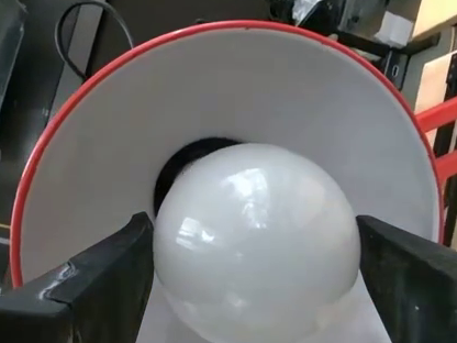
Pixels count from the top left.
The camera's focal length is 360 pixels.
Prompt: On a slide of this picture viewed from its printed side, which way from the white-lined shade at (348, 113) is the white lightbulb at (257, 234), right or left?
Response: left

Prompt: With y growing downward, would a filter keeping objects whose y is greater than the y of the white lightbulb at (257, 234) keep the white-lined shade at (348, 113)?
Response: no

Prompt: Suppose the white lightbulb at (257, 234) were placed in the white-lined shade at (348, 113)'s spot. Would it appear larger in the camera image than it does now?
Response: no

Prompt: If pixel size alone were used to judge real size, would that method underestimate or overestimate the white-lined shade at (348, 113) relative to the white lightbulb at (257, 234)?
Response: underestimate

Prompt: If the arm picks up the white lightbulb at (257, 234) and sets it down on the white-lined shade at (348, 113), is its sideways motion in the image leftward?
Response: no

